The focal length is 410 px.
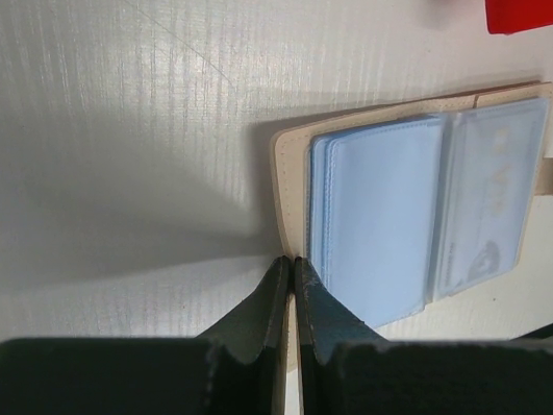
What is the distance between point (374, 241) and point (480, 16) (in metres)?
0.10

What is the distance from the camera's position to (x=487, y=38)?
0.544 feet

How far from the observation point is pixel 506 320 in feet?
0.84

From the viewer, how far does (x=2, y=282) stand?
12.4 cm

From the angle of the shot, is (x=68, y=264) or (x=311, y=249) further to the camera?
(x=311, y=249)

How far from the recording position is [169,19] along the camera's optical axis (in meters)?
0.11

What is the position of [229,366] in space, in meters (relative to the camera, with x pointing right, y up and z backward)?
(-0.004, -0.015, -0.037)

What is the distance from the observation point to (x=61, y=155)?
117 millimetres

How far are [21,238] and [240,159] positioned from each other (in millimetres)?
71

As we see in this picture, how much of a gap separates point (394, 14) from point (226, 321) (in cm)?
12.2

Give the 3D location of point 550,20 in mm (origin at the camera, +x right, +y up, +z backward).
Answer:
(91, 62, -127)

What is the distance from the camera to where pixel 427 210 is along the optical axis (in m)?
0.17

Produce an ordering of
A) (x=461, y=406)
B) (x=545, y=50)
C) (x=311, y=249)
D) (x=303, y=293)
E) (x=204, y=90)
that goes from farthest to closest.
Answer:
(x=545, y=50) → (x=311, y=249) → (x=204, y=90) → (x=303, y=293) → (x=461, y=406)

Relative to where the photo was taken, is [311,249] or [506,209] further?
[506,209]

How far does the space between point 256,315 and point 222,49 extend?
0.08 metres

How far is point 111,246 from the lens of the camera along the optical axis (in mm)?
132

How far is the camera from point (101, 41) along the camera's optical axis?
109 millimetres

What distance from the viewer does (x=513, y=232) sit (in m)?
0.21

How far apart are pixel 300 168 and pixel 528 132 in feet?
0.40

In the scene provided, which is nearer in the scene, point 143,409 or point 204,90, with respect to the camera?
point 143,409

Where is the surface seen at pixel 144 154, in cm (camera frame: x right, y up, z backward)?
(-4.0, 1.7, -12.5)

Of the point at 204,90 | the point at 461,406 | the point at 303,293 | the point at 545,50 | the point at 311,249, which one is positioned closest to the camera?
the point at 461,406

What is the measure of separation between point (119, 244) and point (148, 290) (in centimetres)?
2.1
